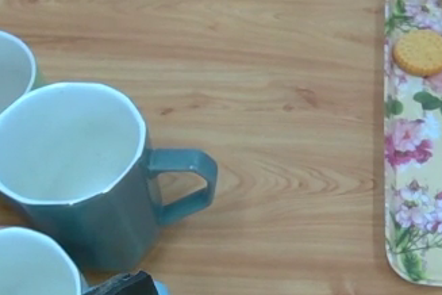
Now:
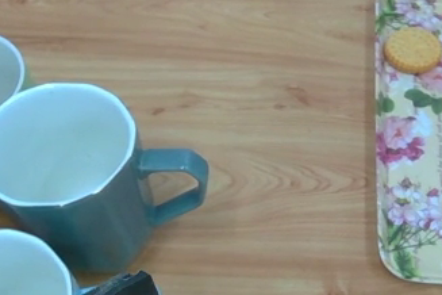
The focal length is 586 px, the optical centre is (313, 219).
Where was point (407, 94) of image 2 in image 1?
[416, 96]
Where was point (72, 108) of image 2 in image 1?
[82, 108]
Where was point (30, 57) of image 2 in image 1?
[41, 56]
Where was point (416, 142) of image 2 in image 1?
[425, 145]
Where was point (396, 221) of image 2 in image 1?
[404, 223]
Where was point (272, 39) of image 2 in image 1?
[281, 41]
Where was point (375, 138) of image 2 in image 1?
[383, 140]
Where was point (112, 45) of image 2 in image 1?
[123, 45]
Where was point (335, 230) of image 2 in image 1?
[343, 232]
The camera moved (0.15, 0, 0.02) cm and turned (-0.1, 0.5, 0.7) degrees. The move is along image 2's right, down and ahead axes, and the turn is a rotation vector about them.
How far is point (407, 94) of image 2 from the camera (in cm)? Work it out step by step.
In image 1: (416, 96)
Lens distortion: small
Corrected for the turn = (416, 96) rotated by (0.1, -0.5, -0.7) degrees = (409, 94)
Parallax in x = 409 - 407 = 2 px, too small to triangulate
Depth ≈ 47.8 cm
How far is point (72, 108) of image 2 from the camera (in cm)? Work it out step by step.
In image 1: (82, 108)
Lens distortion: small
Corrected for the turn = (82, 108) rotated by (0.1, -0.5, -0.7) degrees = (75, 109)
Parallax in x = 75 - 72 = 3 px, too small to triangulate
Depth ≈ 33.3 cm
